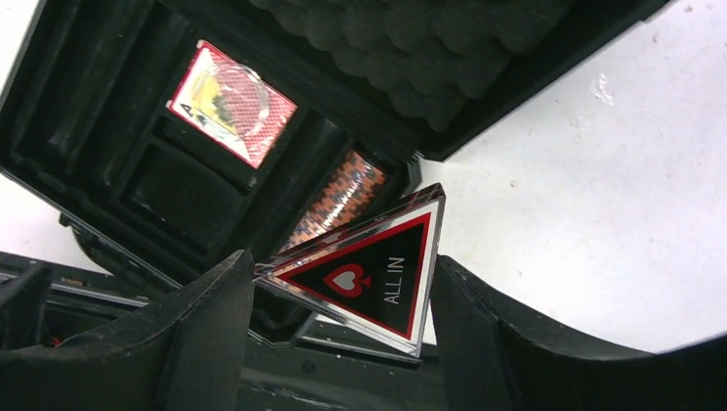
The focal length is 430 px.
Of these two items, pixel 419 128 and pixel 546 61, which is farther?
pixel 419 128

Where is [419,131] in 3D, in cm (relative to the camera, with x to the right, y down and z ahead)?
(4.1, -5.5, 31.7)

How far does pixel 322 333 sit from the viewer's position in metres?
0.436

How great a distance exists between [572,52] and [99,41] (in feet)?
1.211

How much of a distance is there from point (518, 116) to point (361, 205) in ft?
0.507

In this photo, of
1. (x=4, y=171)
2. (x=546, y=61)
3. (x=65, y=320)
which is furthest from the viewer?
(x=65, y=320)

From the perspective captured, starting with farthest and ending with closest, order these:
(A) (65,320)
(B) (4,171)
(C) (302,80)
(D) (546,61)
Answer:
(A) (65,320), (B) (4,171), (C) (302,80), (D) (546,61)

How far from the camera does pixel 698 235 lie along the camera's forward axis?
384mm

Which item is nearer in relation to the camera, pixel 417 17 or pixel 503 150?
pixel 417 17

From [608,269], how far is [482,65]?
26.4 cm

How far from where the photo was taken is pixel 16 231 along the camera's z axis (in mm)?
424

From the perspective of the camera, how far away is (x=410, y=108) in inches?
12.17

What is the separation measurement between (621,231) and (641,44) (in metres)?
0.159

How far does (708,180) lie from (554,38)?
273 mm

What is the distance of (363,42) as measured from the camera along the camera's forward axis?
0.901 feet

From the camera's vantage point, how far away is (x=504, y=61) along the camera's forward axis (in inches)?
9.07

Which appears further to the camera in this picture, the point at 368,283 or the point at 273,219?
the point at 273,219

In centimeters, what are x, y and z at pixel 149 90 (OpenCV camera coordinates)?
(-19.0, -10.2, 36.9)

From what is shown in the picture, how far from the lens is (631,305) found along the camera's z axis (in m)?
0.406

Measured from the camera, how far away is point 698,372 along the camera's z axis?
0.040m

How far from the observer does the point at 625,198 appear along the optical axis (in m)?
0.379

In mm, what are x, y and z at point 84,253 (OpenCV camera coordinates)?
(-277, 48, 410)

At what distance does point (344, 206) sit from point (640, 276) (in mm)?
283
